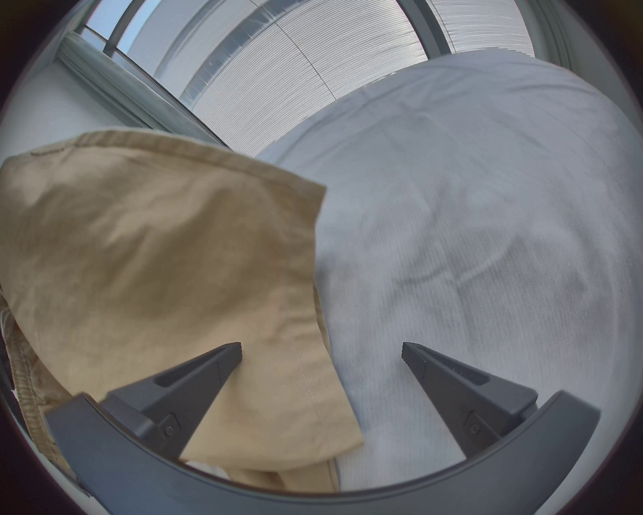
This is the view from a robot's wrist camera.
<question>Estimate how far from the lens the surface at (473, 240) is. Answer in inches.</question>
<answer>3.9 inches</answer>
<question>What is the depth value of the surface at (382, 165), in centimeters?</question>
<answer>19.7 centimeters</answer>
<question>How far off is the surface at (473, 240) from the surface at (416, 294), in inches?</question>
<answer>2.3 inches</answer>
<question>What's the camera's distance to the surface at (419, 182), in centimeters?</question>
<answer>15.2 centimeters</answer>
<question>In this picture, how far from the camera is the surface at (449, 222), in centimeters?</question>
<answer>11.6 centimeters</answer>
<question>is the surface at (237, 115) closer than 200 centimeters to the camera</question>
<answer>Yes</answer>
